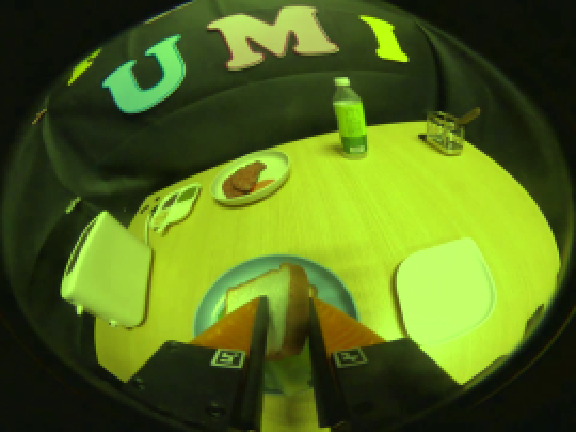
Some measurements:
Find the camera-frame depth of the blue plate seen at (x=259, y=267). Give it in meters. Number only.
0.240
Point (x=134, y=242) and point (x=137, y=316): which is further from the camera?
point (x=134, y=242)
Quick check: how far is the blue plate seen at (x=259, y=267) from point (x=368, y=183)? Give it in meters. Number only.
0.259
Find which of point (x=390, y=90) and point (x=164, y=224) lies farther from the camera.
point (x=390, y=90)
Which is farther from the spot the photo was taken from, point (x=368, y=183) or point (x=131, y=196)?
point (x=131, y=196)
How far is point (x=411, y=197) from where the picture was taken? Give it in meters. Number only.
0.288
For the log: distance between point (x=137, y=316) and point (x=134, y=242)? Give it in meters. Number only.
0.166
